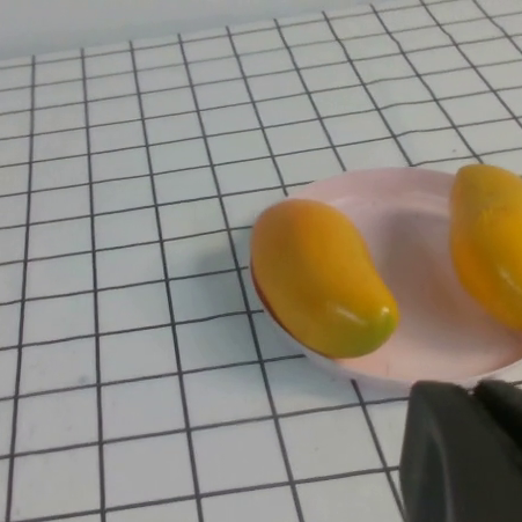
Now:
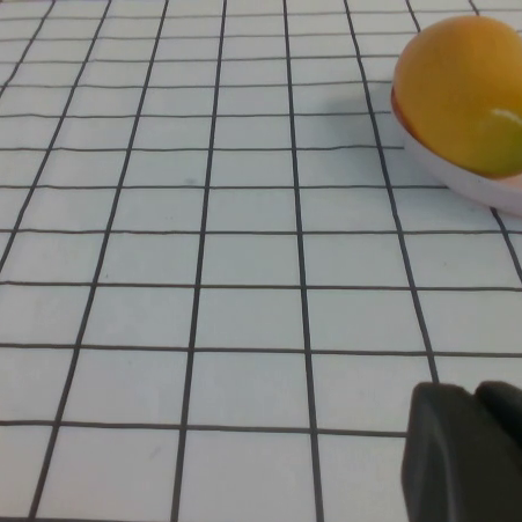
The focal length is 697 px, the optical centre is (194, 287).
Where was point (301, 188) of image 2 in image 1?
[184, 373]
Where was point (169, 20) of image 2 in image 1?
[37, 165]
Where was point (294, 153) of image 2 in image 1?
[174, 329]
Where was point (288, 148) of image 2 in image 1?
[168, 324]
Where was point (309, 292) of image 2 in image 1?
[204, 501]
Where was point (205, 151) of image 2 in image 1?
[92, 337]
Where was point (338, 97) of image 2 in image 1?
[206, 252]
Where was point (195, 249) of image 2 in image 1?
[95, 464]
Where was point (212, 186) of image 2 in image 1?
[103, 383]
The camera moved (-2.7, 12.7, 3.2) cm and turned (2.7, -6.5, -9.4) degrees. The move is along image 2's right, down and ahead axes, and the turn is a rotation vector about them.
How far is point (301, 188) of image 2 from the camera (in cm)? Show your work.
Same point in image 1: (184, 373)
Lens distortion: small
With the camera's turn undone = (184, 373) rotated by (-2.7, 6.5, 9.4) degrees = (246, 411)
Disparity in y = 411 - 188 = 223 px
Pixels from centre = 411 - 287 = 124 px
Depth = (focal length * move down - pixels from centre * move ahead) / disparity = (697 * 12.7 - 124 * 3.2) / 223 = (8851.9 - 396.8) / 223 = 8455.1 / 223 = 37.9 cm
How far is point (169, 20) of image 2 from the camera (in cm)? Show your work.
Same point in image 1: (37, 165)
Lens distortion: small
With the camera's turn undone = (37, 165) rotated by (-2.7, 6.5, 9.4) degrees = (138, 183)
Disparity in y = 183 - 20 = 163 px
Pixels from centre = 183 - 287 = -104 px
Depth = (focal length * move down - pixels from centre * move ahead) / disparity = (697 * 12.7 - (-104) * 3.2) / 163 = (8851.9 - (-332.8)) / 163 = 9184.7 / 163 = 56.3 cm
